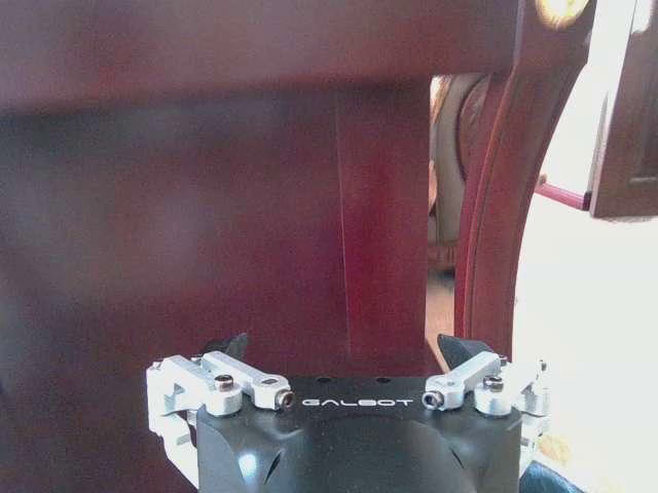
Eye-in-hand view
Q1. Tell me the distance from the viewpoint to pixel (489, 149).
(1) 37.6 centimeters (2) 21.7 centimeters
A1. (1)

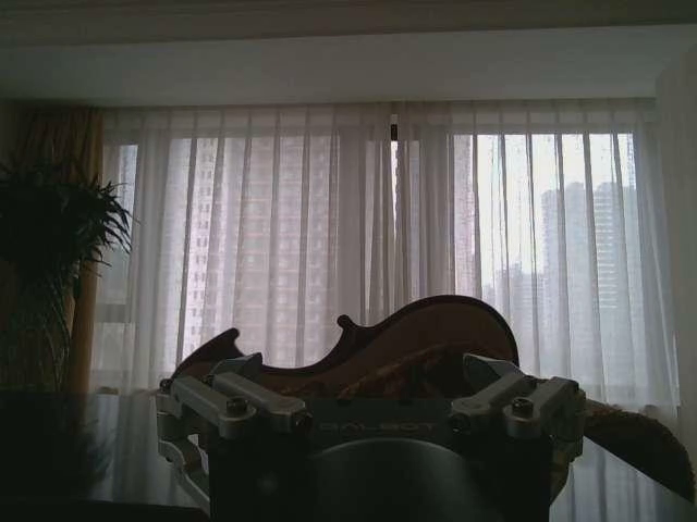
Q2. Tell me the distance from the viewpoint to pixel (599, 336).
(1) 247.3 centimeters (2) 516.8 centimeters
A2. (1)

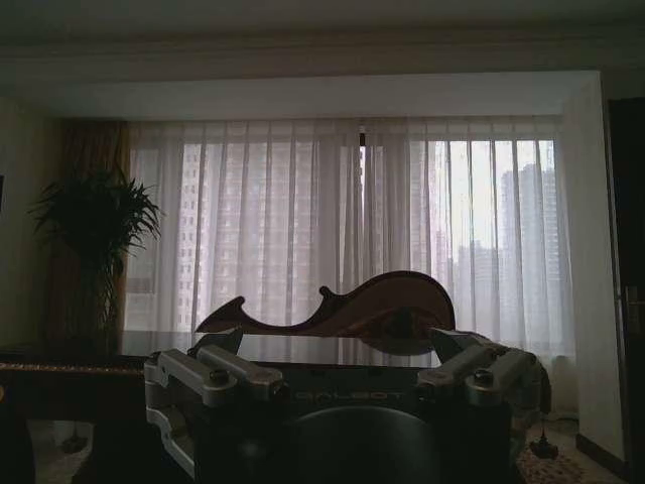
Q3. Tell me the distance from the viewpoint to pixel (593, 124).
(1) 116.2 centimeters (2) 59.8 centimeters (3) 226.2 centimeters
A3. (3)

